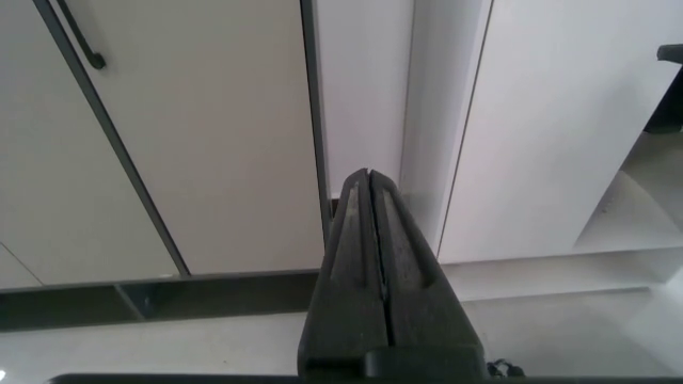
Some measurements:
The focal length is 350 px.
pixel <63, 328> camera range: 28.0 in
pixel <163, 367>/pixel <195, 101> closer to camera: pixel <195, 101>
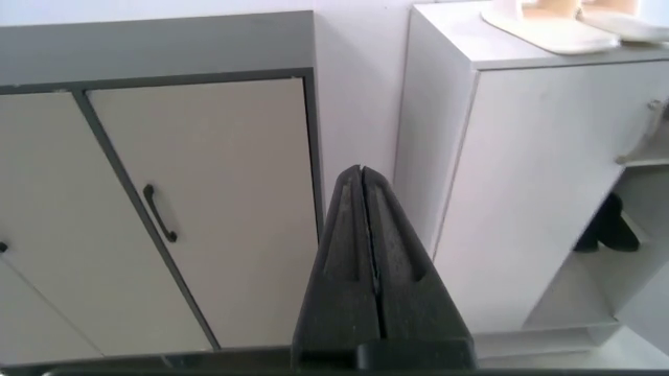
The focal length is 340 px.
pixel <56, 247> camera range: 19.6 in
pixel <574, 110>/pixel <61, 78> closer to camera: pixel <61, 78>
